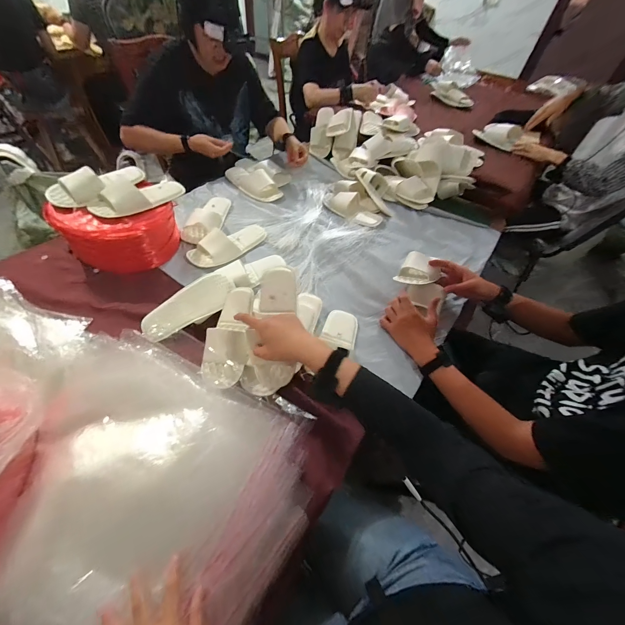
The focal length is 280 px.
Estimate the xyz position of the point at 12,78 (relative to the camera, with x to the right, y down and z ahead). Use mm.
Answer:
(-1563, -1216, 1454)

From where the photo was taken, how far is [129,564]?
35.5 cm

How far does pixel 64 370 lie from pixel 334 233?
29.31 inches

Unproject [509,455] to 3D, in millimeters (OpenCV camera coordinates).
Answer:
(366, 266, 520)

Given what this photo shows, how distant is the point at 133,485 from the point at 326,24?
5.889ft

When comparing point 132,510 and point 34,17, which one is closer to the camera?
point 132,510

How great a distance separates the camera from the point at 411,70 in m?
1.625

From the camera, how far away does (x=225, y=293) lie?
68.1 cm

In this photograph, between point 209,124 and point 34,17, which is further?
point 34,17

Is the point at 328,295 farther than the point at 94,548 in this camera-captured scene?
Yes

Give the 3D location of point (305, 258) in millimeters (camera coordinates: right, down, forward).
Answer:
(-21, -154, 804)

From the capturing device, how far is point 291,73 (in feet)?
4.654

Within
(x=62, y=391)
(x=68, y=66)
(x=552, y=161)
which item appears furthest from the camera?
(x=68, y=66)

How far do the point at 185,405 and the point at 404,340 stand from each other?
0.479 metres

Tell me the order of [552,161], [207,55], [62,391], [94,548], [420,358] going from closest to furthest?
[94,548] < [62,391] < [420,358] < [207,55] < [552,161]

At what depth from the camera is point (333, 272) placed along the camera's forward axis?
0.798 m

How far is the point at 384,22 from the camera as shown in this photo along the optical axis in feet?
5.233

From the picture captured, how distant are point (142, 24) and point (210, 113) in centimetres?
100.3

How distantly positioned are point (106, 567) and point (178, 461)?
132 mm

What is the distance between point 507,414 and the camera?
0.533 metres

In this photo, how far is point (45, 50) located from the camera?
1.464m

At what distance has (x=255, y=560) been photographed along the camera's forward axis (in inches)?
15.48

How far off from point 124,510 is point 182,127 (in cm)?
116.2
